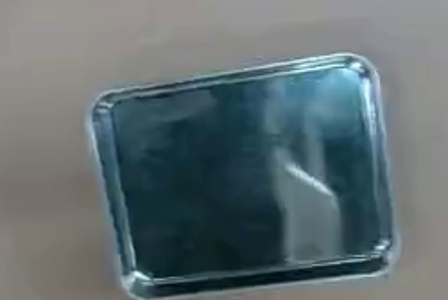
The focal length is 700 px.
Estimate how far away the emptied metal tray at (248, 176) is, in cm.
65.0
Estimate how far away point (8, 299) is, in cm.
70.1
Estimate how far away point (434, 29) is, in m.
0.61
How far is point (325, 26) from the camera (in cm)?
61.8
